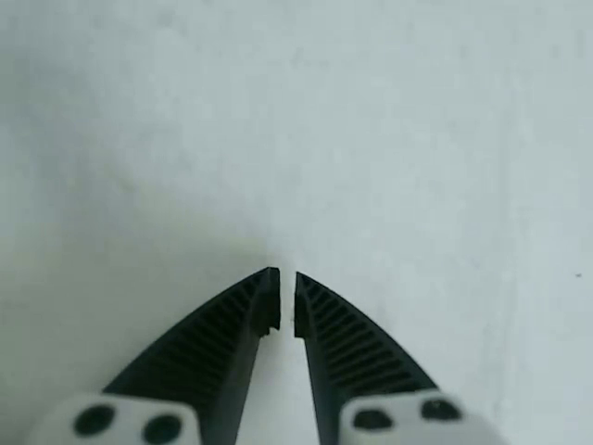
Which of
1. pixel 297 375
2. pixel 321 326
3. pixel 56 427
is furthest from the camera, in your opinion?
pixel 297 375

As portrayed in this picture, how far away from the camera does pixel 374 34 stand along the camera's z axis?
15.5 cm

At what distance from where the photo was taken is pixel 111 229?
14.2 cm

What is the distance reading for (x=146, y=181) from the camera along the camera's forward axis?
0.475 feet

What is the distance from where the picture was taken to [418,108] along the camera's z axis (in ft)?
0.51

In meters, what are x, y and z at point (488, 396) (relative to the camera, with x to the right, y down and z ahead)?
(0.064, 0.061, 0.146)

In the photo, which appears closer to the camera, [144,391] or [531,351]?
[144,391]

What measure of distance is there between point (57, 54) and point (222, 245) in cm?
8.8

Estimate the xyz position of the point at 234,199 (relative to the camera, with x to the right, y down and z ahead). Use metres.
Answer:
(-0.025, -0.008, 0.146)

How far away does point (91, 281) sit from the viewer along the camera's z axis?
0.14 metres

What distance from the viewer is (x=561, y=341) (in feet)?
0.49

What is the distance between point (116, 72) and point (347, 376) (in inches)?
5.05

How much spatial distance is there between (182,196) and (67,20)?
7.4cm

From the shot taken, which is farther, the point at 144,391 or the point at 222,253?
the point at 222,253

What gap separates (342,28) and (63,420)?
0.14 meters

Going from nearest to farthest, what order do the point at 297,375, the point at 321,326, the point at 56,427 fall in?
the point at 56,427 → the point at 321,326 → the point at 297,375

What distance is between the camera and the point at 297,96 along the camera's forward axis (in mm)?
151

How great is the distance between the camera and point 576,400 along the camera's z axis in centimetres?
14.8

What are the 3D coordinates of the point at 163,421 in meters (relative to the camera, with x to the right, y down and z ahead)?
(-0.025, 0.035, 0.074)

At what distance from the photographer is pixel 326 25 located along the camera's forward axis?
154 mm

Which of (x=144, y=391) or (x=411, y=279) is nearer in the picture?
(x=144, y=391)

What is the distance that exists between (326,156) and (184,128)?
0.05m

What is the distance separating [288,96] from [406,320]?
0.294 ft
